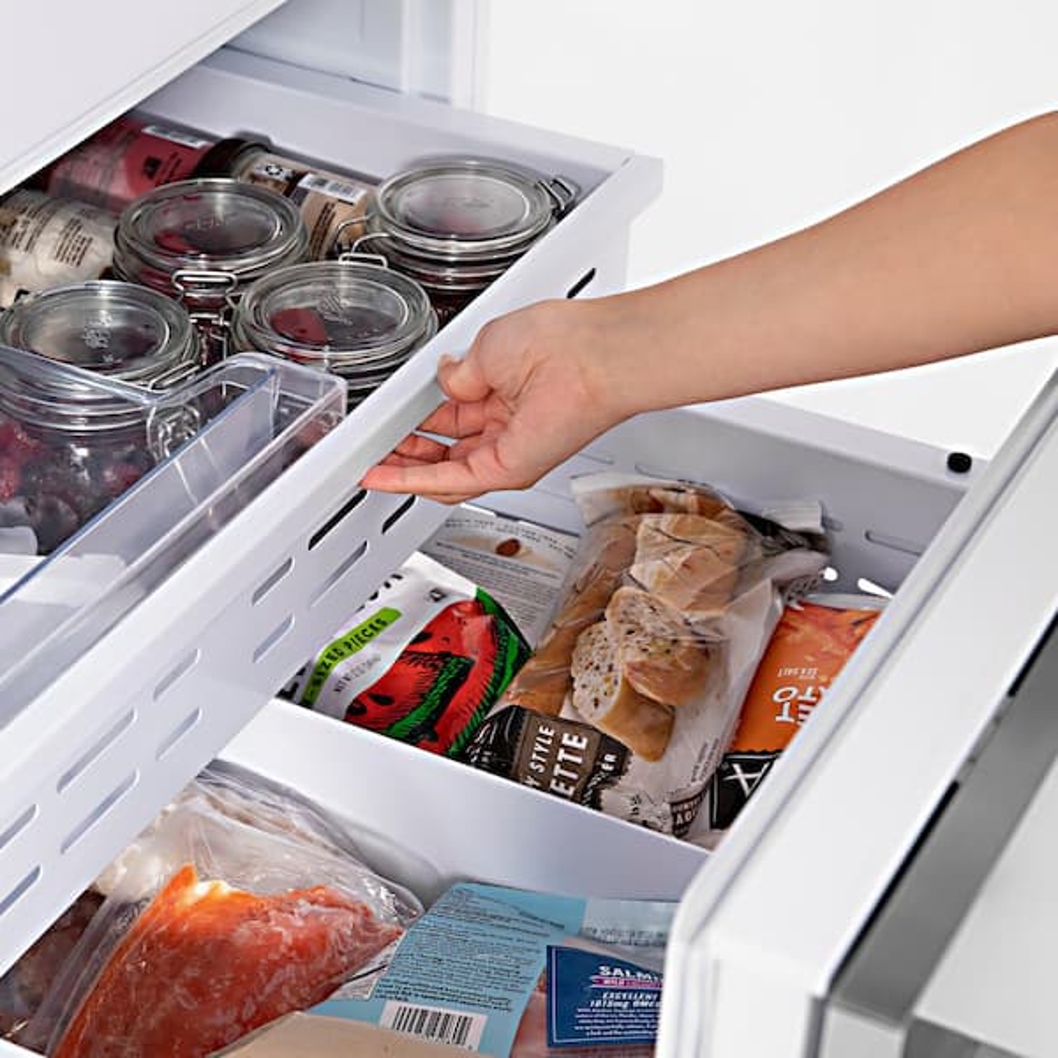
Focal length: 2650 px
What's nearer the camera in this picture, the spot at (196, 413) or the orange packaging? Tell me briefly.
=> I'd say the spot at (196, 413).
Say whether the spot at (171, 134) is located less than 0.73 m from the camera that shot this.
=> Nope.
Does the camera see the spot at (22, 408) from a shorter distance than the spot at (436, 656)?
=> Yep.
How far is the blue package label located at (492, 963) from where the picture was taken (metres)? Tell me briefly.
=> It's about 1.52 m away.
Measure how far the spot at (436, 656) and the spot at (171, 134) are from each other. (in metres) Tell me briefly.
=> It comes to 0.38 m.
